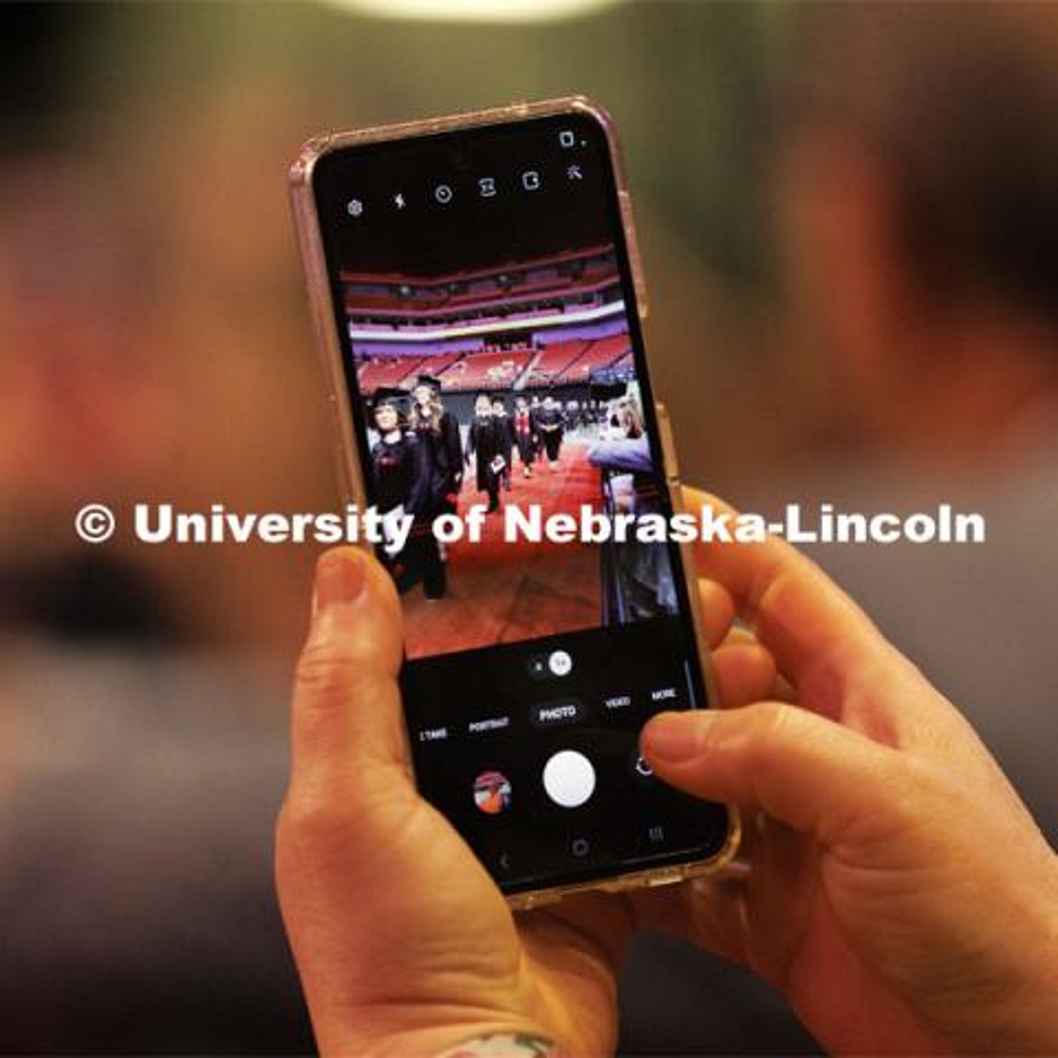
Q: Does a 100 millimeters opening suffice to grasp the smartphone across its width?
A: Yep
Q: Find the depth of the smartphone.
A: 379 millimeters
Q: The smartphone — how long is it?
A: 162 millimeters
